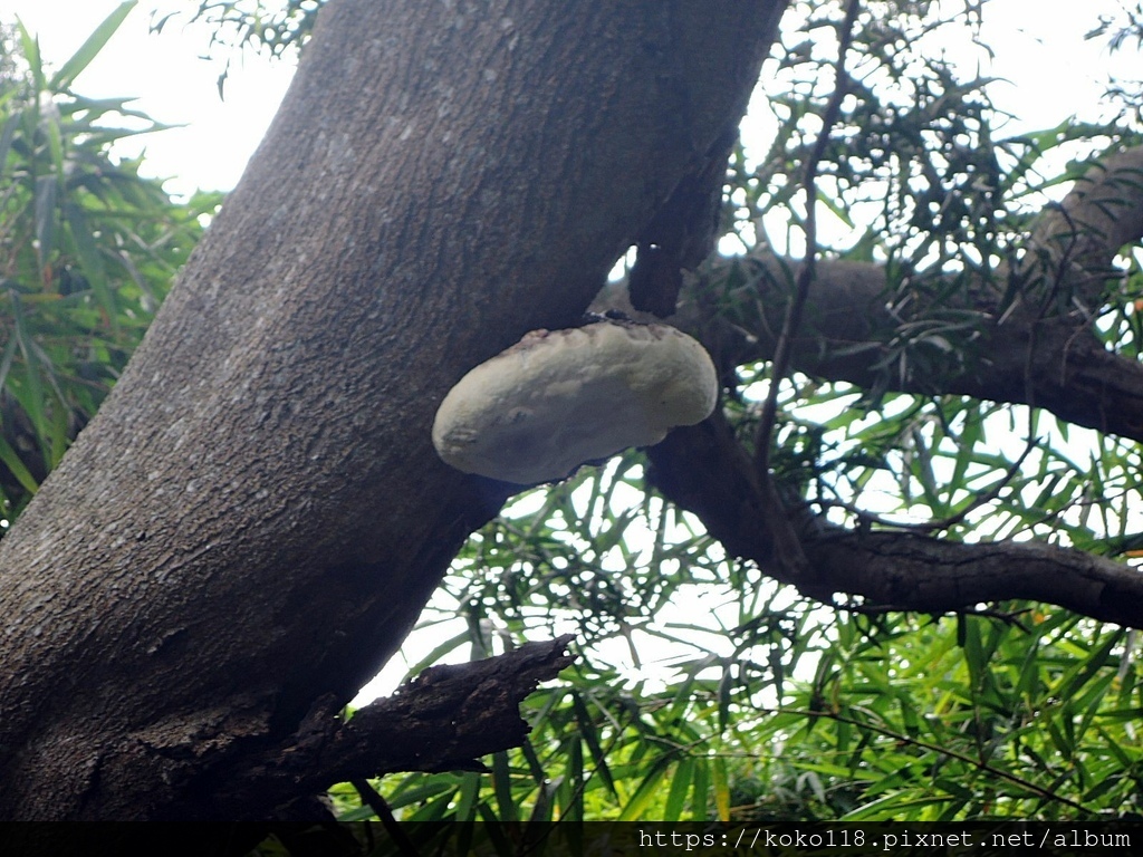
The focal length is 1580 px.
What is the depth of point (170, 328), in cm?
112.5
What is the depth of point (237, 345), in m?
1.09
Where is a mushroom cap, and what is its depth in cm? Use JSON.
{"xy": [574, 400], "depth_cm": 102.6}
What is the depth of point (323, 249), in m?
1.09
